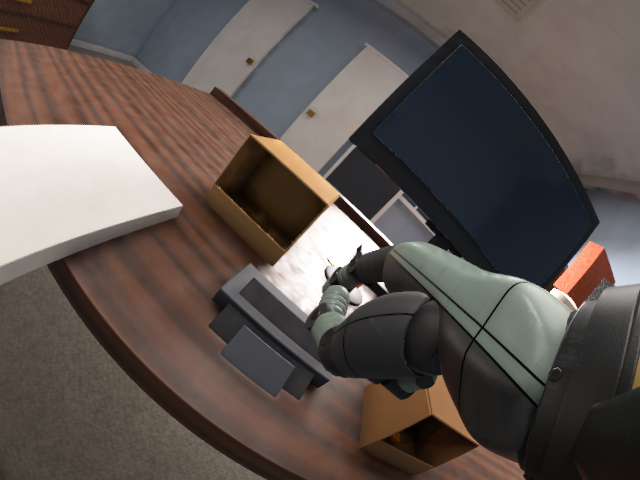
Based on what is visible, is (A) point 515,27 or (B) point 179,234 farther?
(A) point 515,27

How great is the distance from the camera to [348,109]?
9.018 ft

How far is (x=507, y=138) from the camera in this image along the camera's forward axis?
625 millimetres

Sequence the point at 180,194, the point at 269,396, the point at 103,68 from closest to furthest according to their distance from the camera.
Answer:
the point at 269,396
the point at 180,194
the point at 103,68

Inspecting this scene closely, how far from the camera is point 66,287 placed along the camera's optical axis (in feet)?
0.61

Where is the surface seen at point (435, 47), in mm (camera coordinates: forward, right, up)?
(2439, 1396, 2327)

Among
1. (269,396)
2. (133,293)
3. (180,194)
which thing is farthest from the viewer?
(180,194)

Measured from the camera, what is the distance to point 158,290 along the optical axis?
0.831 feet

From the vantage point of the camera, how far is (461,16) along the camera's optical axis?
177.4 cm

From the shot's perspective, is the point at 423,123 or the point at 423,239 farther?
the point at 423,239

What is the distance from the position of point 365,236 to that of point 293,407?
1033 millimetres

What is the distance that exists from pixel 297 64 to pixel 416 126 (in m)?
2.86

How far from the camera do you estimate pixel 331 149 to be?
290.5 cm

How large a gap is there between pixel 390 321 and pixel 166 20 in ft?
17.05

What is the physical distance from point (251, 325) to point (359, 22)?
11.799ft

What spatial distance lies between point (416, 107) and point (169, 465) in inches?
53.07

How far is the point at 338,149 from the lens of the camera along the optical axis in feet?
9.50

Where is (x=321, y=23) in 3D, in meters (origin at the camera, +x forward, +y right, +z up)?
(2.588, 0.019, 2.712)

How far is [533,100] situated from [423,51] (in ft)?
4.62

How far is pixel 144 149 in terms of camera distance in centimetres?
41.7

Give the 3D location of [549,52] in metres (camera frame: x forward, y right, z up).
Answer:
(1.239, 1.919, 1.568)

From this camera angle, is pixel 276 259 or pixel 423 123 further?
pixel 423 123

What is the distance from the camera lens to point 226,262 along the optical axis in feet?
1.25
